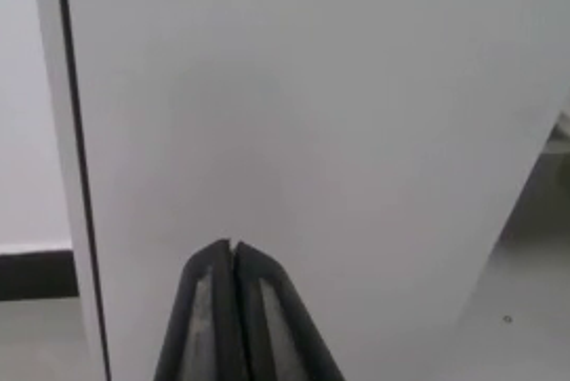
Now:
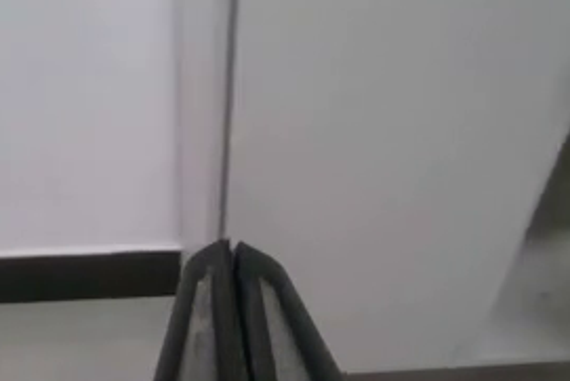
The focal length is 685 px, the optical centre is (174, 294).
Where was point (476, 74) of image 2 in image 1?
[400, 96]
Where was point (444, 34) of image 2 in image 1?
[352, 46]
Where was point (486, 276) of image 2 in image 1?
[427, 323]
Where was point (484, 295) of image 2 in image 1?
[425, 342]
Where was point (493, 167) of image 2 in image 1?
[429, 206]
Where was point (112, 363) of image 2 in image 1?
out of view
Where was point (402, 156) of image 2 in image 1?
[308, 196]
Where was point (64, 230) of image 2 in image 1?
out of view
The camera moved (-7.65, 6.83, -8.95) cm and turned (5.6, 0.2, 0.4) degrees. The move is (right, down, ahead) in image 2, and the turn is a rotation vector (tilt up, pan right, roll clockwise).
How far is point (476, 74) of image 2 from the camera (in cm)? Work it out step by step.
Same point in image 1: (400, 96)
Lens distortion: small
Without the rotation = (400, 96) rotated by (-5.6, -0.2, -0.4) degrees = (391, 165)
Parallax in y = 165 − 74 = 91 px
Pixels from centre = 165 − 294 = -129 px
Depth = (focal length × move down − pixels from centre × move ahead) / parallax = (685 × 6.83 − (-129) × (-8.95)) / 91 = (4678.55 − 1154.55) / 91 = 3524 / 91 = 38.7 cm
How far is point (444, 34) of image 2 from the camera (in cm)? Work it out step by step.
Same point in image 1: (352, 46)
Lens distortion: small
Without the rotation = (352, 46) rotated by (-5.6, -0.2, -0.4) degrees = (343, 118)
Parallax in x = 343 − 444 = -101 px
Pixels from centre = 343 − 174 = 169 px
Depth = (focal length × move right − pixels from centre × move ahead) / parallax = (685 × (-7.65) − 169 × (-8.95)) / (-101) = (-5240.25 − (-1512.55)) / (-101) = -3727.7 / (-101) = 36.9 cm
